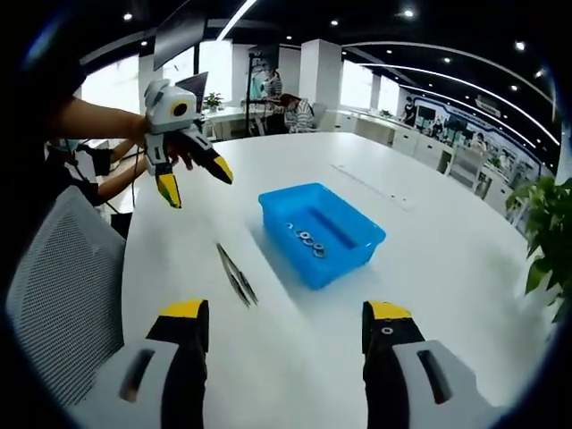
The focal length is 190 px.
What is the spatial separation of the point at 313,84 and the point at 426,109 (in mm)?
3080

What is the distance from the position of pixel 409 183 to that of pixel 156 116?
0.675 metres

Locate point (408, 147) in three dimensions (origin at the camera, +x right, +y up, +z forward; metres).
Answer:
(1.625, 0.955, 2.013)

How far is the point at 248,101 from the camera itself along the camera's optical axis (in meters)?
1.685

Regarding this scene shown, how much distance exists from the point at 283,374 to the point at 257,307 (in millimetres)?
85

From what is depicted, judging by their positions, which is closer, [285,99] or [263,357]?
[263,357]

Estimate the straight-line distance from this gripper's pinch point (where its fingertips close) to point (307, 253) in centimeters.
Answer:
8.4

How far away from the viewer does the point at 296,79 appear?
3.743 meters

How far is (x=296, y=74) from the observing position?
3.671m

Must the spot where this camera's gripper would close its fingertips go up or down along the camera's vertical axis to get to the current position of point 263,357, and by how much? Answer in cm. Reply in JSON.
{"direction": "down", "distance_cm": 7.7}

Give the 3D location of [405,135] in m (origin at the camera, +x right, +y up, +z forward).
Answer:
(1.593, 1.121, 2.006)

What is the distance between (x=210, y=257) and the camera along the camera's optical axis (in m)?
0.254

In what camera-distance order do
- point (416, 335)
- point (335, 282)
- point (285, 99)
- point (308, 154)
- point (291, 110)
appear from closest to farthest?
point (416, 335)
point (335, 282)
point (308, 154)
point (285, 99)
point (291, 110)

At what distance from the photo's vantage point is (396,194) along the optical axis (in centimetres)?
44.8

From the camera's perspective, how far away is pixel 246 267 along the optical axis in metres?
0.246

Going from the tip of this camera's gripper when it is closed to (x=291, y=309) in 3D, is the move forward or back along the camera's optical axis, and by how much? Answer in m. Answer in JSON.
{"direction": "forward", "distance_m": 0.073}

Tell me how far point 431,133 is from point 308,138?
15.560 ft

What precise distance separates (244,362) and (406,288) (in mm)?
229

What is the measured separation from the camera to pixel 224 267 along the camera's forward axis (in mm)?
242

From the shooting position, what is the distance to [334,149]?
73.7cm

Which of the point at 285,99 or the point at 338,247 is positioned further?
the point at 285,99

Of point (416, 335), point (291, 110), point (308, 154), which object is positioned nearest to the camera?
point (416, 335)

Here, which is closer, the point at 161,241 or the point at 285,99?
the point at 161,241

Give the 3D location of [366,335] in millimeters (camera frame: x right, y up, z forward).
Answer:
(55, -80, 103)

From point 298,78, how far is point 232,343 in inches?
200.60

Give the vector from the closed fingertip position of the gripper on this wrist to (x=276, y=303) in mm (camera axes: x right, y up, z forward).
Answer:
(-16, -37, 80)

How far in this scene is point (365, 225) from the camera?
261 mm
